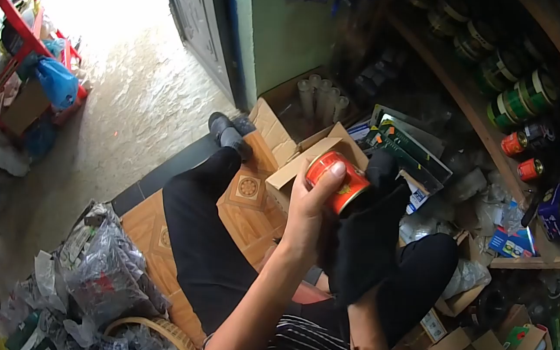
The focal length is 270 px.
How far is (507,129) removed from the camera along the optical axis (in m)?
0.523

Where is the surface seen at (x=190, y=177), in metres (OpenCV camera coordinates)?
(-0.219, 0.006, 0.626)

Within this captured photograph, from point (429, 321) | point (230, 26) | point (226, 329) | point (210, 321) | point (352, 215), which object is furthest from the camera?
point (429, 321)

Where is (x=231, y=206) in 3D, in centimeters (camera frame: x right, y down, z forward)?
(-19.5, 12.5, 105.0)

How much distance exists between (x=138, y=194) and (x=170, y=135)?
1.026 feet

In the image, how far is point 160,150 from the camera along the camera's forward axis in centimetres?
114.1

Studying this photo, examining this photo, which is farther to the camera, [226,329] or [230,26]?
[230,26]

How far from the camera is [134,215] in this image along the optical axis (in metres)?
1.031

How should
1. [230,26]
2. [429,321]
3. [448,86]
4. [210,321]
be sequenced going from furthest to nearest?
[429,321] → [230,26] → [448,86] → [210,321]

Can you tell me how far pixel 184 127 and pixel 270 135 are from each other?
0.487m

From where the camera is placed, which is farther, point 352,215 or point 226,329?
point 226,329

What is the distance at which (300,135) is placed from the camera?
115.9cm

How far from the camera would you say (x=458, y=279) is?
0.831 metres

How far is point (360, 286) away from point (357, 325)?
82 mm

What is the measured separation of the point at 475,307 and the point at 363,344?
879 mm

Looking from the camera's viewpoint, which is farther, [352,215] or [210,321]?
[210,321]

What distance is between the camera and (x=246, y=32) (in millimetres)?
628

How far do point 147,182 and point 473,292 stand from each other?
1435mm

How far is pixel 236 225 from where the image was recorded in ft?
3.363

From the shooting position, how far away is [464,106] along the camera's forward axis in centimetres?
58.4

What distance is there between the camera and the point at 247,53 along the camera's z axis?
2.342ft

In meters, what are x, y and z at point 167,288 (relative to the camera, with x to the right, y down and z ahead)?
(-0.489, 0.463, 0.975)

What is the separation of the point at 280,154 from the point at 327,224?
2.086 ft
